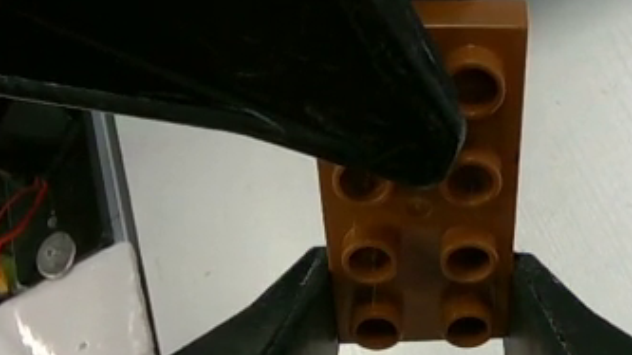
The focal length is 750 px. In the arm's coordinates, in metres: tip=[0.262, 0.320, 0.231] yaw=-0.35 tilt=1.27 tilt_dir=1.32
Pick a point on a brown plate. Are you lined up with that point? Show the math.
Brown plate: pixel (475, 80)
Spot straight below the gripper: (421, 266)
Offset right in the picture ≈ 0.023 m
Offset up in the picture ≈ 0.015 m
Picture right, in the arm's axes = (cos(yaw), sin(yaw)) = (cos(-0.35), sin(-0.35)) = (0.939, -0.343)
Picture up, in the arm's axes = (-sin(yaw), cos(yaw)) = (0.343, 0.939)
Move = offset right × picture right + offset up × picture up = 0.023 × (0.939, -0.343) + 0.015 × (0.343, 0.939) = (0.027, 0.006) m
Target = tip + move = (0.262, 0.320) + (0.027, 0.006) = (0.289, 0.326) m
Length of the move = √(0.027² + 0.006²) = 0.028 m
Lined up (within 0.02 m)? 0.028 ≥ 0.02, so no
